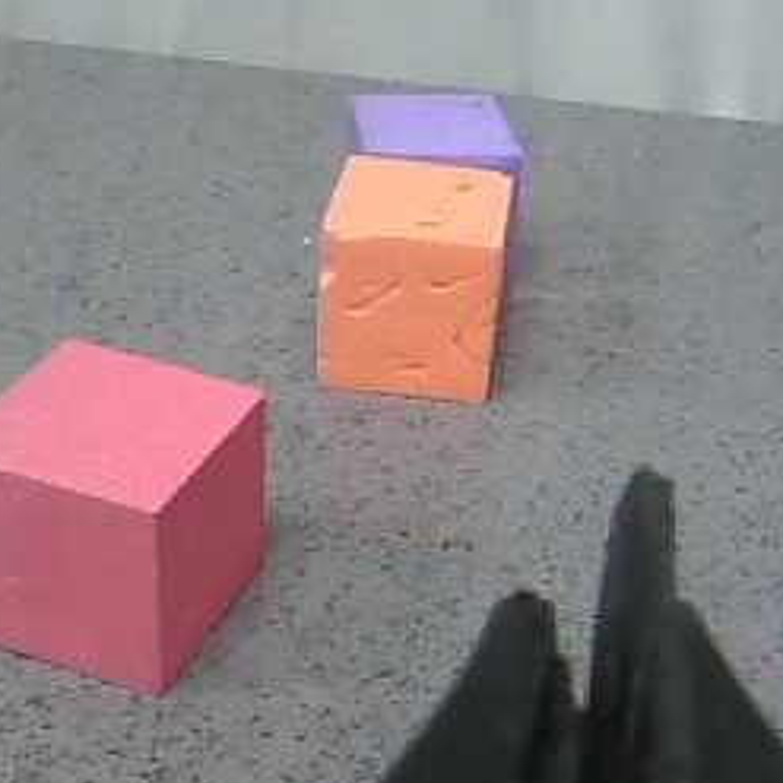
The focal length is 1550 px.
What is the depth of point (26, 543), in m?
0.395
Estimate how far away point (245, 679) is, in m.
0.417
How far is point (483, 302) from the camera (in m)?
0.522
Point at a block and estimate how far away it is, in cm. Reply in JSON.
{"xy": [106, 489], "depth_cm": 38.3}
